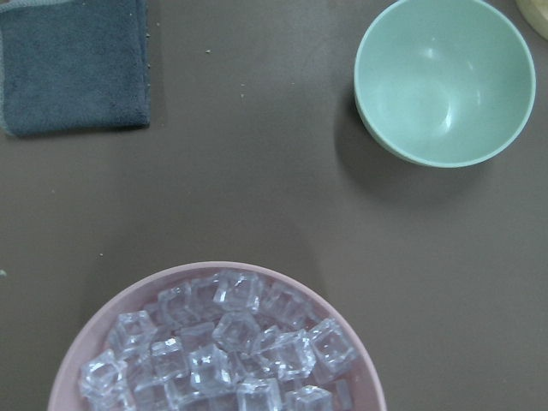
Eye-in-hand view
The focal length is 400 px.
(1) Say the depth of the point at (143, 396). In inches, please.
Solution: The point at (143, 396) sits 10.6 inches from the camera.
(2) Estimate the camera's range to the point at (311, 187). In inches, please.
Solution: The range from the camera to the point at (311, 187) is 13.3 inches.
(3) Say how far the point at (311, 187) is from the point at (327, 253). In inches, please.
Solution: distance from the point at (311, 187) to the point at (327, 253) is roughly 2.3 inches
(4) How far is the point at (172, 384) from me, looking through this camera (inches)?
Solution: The camera sees the point at (172, 384) at a depth of 10.9 inches.
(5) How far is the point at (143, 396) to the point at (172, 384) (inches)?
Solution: The direct distance between the point at (143, 396) and the point at (172, 384) works out to 0.8 inches.
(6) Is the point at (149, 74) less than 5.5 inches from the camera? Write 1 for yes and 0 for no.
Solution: 0
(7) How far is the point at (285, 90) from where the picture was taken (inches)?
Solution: The z-distance from the camera to the point at (285, 90) is 13.6 inches.
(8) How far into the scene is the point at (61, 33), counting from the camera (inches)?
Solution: The point at (61, 33) appears at a camera distance of 13.3 inches.
